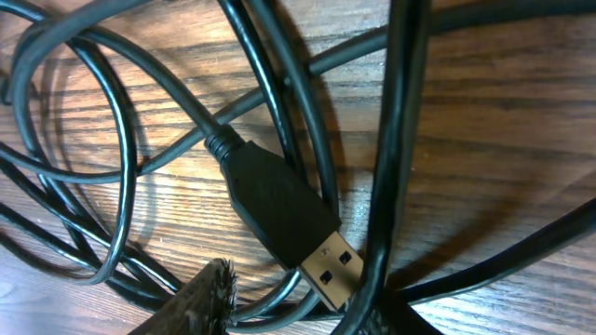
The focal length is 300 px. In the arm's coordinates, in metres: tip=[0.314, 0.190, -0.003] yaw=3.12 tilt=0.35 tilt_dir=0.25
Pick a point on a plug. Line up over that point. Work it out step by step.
Plug: at (282, 209)
Spot straight below the gripper: (297, 270)
Gap right in the picture: about -0.001 m
Gap up in the picture: about 0.032 m
Picture right, in the arm's axes = (cos(yaw), sin(yaw)) = (cos(3.12), sin(3.12)) = (-1.000, 0.022)
Picture up, in the arm's axes = (-sin(yaw), cos(yaw)) = (-0.022, -1.000)
Move = gap right * picture right + gap up * picture up = -0.001 * (-1.000, 0.022) + 0.032 * (-0.022, -1.000) = (0.000, -0.032) m
New position = tip + move = (0.314, 0.190) + (0.000, -0.032) = (0.314, 0.158) m
Distance to move = sqrt(0.000^2 + (-0.032)^2) = 0.032 m
Lined up before the move (within 0.02 m)? 0.032 >= 0.02, so no
